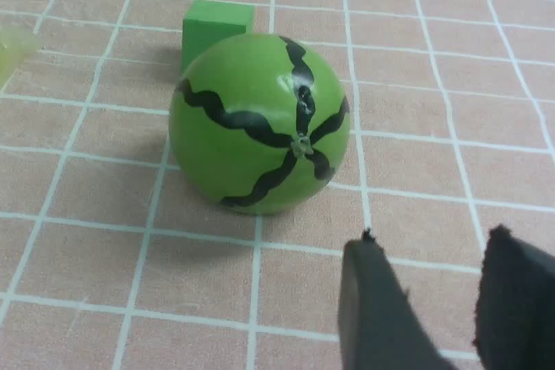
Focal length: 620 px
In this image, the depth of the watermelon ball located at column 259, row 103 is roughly 232 mm.
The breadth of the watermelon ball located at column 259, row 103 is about 73 mm.
